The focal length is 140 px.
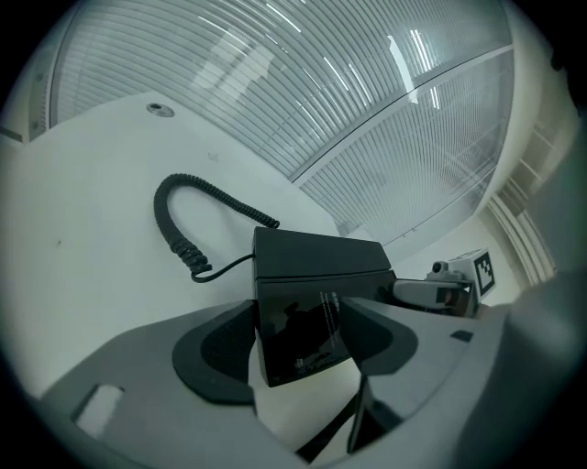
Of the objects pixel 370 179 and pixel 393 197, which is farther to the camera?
pixel 393 197

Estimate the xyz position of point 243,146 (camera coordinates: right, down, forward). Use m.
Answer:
(-0.140, -0.242, 0.330)

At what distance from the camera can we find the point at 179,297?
0.11 metres

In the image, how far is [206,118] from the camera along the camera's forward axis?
0.907 ft

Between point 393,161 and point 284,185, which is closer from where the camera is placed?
point 284,185

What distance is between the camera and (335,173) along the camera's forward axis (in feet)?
1.69

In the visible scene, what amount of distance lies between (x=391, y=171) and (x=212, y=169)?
692mm

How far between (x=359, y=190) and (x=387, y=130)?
0.28 meters

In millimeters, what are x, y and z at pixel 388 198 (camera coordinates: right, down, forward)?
(517, -197, 666)

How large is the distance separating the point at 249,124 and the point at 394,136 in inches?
20.58

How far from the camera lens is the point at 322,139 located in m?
0.41

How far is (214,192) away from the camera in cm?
17.2

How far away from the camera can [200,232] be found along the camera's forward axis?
0.15 meters

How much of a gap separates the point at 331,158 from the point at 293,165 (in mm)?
133

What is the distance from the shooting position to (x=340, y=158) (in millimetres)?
467

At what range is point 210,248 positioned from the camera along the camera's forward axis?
148mm

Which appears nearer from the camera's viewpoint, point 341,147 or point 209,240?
point 209,240

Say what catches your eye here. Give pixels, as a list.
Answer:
- cord (162, 208)
